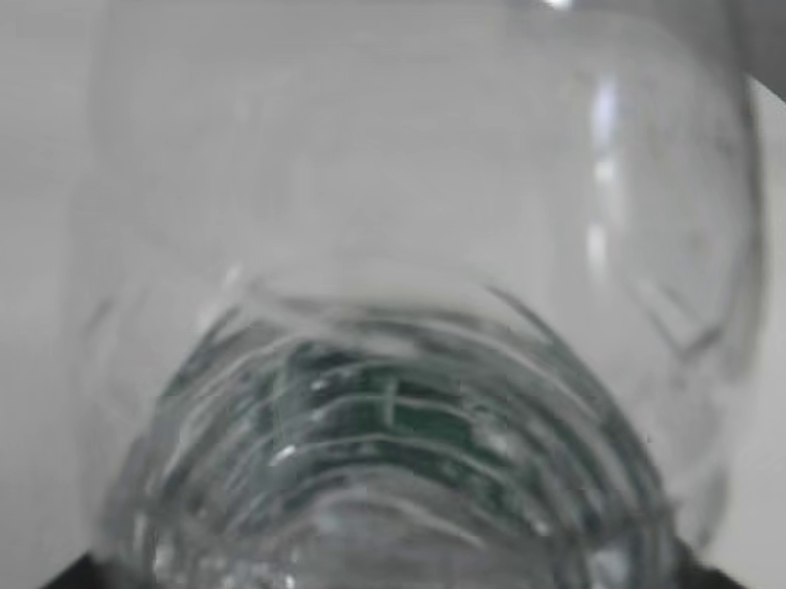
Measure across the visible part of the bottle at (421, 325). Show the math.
Physical span ~ 24.2 cm
Edges: (69, 325), (757, 325)
Span in pixels = 757 - 69 = 688 px
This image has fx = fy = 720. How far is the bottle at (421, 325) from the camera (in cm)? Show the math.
Depth = focal length * physical span / span in pixels = 720 * 24.2 / 688 = 25.3 cm
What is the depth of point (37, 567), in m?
0.176
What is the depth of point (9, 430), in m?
0.209
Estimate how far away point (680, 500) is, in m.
0.201
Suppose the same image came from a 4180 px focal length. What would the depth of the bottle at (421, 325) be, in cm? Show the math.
Depth = focal length * physical span / span in pixels = 4180 * 24.2 / 688 = 147.0 cm
